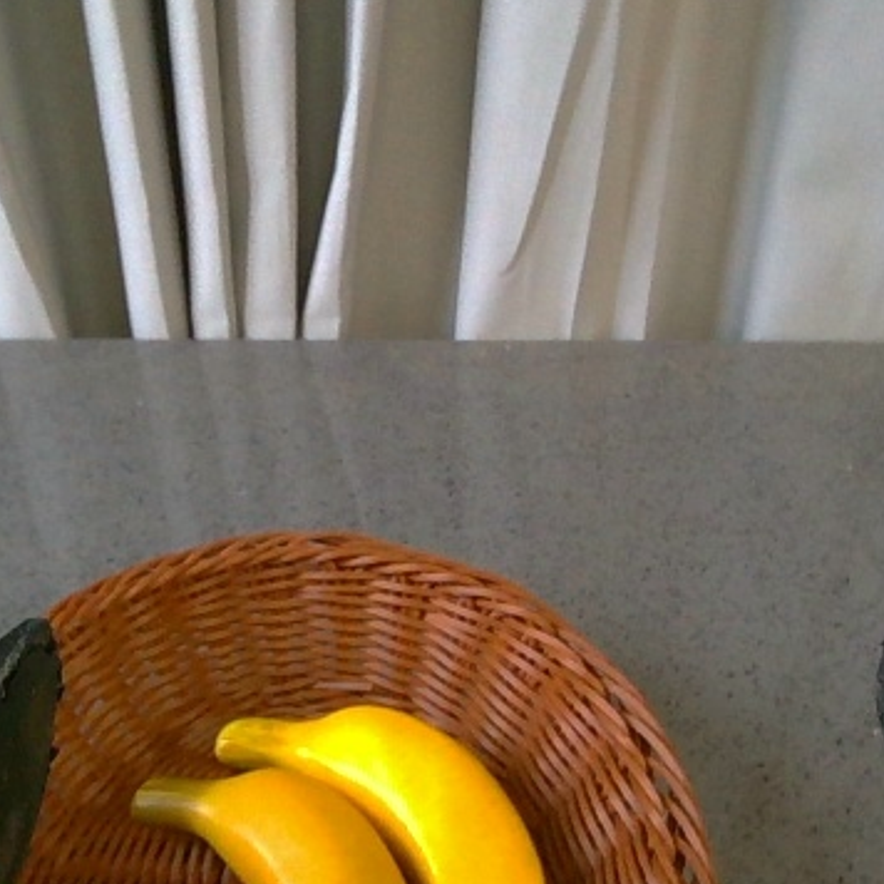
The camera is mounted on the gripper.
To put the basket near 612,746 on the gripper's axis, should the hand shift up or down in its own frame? down
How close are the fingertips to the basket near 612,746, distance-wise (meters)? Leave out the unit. 0.228
